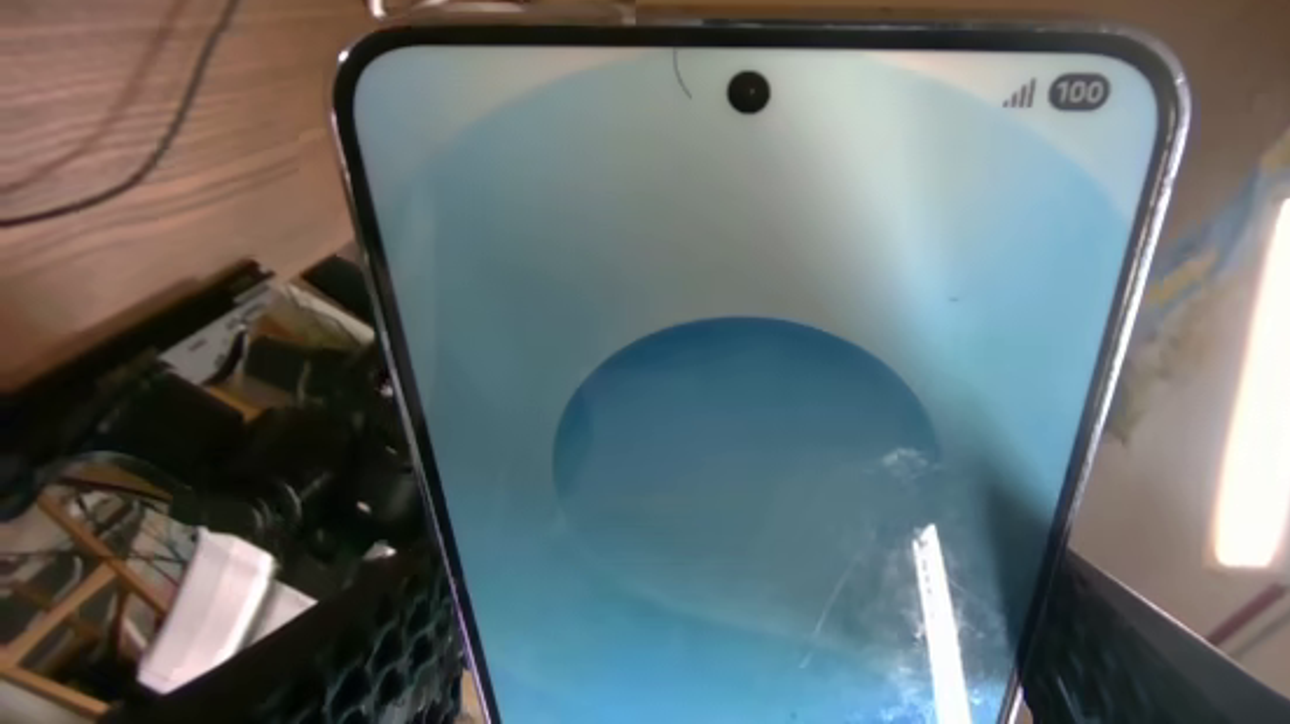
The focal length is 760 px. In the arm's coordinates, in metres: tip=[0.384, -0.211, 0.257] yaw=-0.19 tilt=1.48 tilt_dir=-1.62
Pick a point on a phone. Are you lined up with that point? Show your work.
Phone: at (760, 244)
Going straight down, the gripper lands at: (741, 573)
Offset right in the image ≈ 0.039 m
Offset up in the image ≈ 0.014 m
Image right, in the arm's axes = (cos(yaw), sin(yaw)) = (cos(-0.19), sin(-0.19)) = (0.982, -0.189)
Image up, in the arm's axes = (-sin(yaw), cos(yaw)) = (0.189, 0.982)
Move = offset right × image right + offset up × image up = 0.039 × (0.982, -0.189) + 0.014 × (0.189, 0.982) = (0.041, 0.006) m
Target = tip + move = (0.384, -0.211) + (0.041, 0.006) = (0.425, -0.205) m
Length of the move = √(0.041² + 0.006²) = 0.041 m
Lined up (within 0.02 m)? 0.041 ≥ 0.02, so no
